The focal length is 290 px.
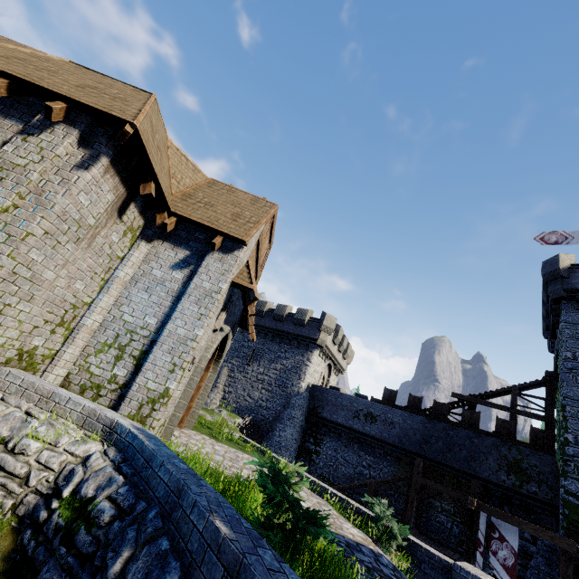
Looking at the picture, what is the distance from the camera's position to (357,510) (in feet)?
34.6

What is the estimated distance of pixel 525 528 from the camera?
13484 mm

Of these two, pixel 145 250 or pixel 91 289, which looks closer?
pixel 91 289

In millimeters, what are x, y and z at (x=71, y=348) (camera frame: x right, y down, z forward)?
(-5530, 1500, 7328)

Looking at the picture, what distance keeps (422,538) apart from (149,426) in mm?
19549

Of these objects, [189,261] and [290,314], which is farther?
[290,314]

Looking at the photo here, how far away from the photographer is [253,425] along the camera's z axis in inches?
1040

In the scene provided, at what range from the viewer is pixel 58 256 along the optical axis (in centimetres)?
619

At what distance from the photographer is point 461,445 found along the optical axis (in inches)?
794

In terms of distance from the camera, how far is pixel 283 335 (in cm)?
2995

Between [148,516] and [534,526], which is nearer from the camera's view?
[148,516]

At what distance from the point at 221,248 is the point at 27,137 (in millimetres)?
4805

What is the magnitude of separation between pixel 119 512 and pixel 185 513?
1215mm

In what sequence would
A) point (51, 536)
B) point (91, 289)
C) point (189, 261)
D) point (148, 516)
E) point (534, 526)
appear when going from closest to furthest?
1. point (148, 516)
2. point (51, 536)
3. point (91, 289)
4. point (189, 261)
5. point (534, 526)

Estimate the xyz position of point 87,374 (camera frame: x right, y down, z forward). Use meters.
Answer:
(-5.17, 2.16, 7.40)

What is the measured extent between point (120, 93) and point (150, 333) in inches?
261

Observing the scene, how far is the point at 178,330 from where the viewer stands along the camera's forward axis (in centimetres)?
788

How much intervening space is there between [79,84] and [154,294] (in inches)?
218

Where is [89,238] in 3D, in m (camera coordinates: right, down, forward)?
(-4.73, -1.21, 6.83)

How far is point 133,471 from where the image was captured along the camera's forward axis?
14.8 feet

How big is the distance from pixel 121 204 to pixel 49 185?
66.7 inches

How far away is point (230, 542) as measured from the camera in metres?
2.70

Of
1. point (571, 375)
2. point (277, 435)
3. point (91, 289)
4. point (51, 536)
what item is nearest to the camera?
point (51, 536)
